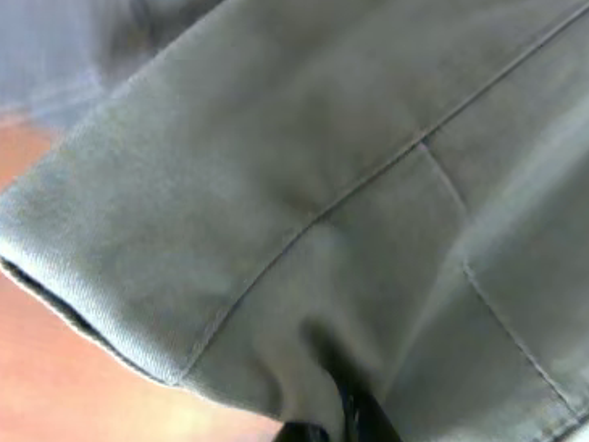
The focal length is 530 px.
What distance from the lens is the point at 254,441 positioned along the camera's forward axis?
284mm

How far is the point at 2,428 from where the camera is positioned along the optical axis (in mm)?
333

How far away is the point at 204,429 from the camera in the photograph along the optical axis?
289 millimetres

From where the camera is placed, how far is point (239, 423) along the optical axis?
11.02 inches

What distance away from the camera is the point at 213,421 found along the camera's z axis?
284 millimetres

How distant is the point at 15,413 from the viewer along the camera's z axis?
322 mm

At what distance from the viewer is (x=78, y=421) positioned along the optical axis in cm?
31.3

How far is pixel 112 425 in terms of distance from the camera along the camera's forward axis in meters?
0.306

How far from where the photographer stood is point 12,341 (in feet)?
0.947
